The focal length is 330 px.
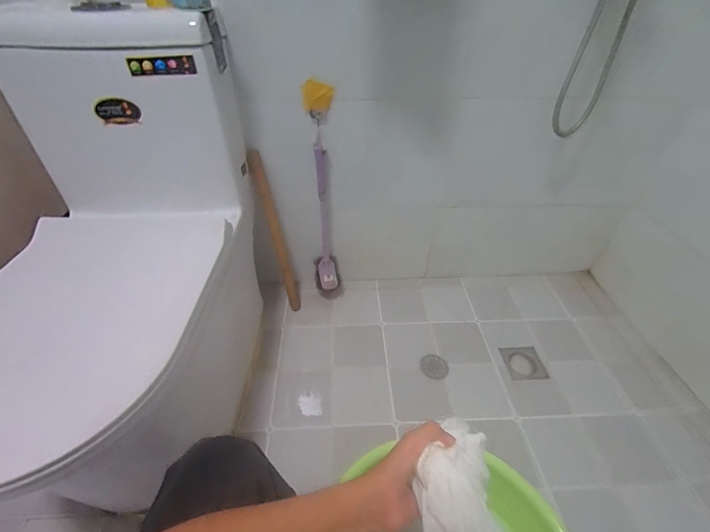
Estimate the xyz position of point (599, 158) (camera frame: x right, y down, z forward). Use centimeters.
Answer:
(69.9, -30.9, 95.2)

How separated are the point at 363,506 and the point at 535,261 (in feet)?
3.389

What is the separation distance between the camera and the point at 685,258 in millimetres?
971

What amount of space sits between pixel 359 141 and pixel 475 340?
642 millimetres

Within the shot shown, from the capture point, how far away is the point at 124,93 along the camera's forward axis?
58.4 cm

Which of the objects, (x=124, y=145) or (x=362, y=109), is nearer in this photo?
(x=124, y=145)

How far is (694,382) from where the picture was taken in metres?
0.880

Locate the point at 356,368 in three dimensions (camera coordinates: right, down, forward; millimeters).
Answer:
(4, 273, 889)

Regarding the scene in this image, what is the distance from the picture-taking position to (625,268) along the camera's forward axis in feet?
3.524

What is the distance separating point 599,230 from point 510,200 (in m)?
0.340

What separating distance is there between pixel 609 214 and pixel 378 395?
0.894 metres

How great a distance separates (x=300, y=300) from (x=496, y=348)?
592 mm

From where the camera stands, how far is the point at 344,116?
2.601 ft

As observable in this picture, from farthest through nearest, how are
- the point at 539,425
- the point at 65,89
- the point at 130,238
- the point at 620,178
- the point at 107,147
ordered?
the point at 620,178, the point at 539,425, the point at 130,238, the point at 107,147, the point at 65,89

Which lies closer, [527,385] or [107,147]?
[107,147]

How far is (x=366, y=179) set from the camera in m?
0.914

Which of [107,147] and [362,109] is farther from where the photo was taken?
[362,109]

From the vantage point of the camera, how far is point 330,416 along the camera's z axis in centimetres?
80.2

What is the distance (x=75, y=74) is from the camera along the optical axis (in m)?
0.557

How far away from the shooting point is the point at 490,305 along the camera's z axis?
41.51 inches

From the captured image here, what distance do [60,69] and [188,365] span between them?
2.092 ft

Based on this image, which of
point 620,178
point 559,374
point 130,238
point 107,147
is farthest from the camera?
point 620,178

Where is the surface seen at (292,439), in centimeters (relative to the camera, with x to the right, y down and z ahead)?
(-14.3, 39.8, 76.2)
